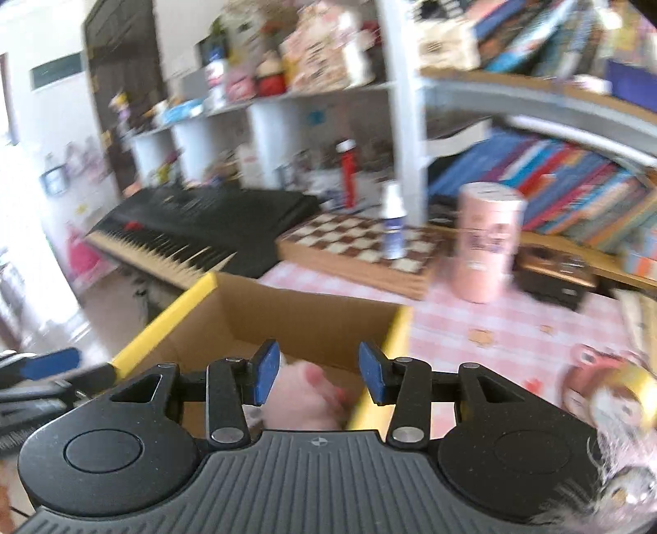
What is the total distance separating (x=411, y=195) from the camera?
51.6cm

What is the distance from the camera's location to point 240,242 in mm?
613

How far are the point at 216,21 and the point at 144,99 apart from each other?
80.8 cm

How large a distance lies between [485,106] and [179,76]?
121.7 cm

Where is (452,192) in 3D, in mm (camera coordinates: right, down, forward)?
(260, -152, 534)

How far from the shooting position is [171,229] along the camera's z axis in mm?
748

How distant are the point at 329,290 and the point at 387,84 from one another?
38.5 cm

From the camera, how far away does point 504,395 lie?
68mm

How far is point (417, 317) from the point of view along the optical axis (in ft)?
1.35

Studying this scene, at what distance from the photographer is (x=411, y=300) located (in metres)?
0.44

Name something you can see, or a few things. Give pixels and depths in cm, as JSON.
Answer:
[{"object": "pink plush", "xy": [306, 396], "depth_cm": 25.1}]

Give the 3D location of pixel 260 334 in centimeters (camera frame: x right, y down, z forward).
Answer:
(-7.3, 8.0, 38.5)

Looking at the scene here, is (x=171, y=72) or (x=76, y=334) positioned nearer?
(x=171, y=72)

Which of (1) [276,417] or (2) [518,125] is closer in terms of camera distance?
(1) [276,417]

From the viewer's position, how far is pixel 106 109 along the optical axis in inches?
61.64

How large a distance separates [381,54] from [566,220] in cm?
46.1

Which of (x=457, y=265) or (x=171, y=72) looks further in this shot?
(x=171, y=72)

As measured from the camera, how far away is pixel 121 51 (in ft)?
3.87
